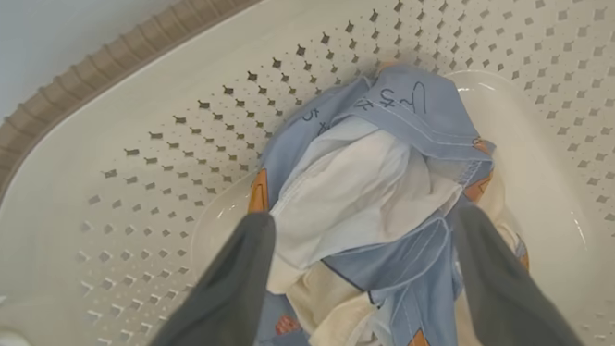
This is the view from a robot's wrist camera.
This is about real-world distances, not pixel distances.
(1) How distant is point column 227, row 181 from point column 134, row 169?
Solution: 4.6 centimeters.
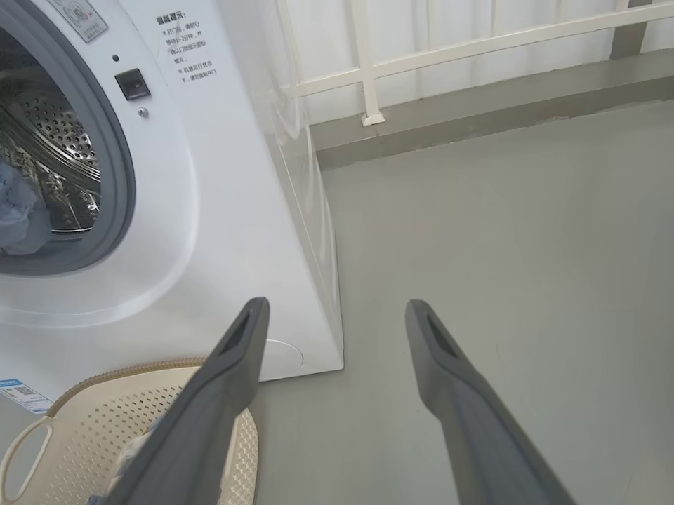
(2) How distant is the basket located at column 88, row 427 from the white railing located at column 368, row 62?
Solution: 100.4 centimeters.
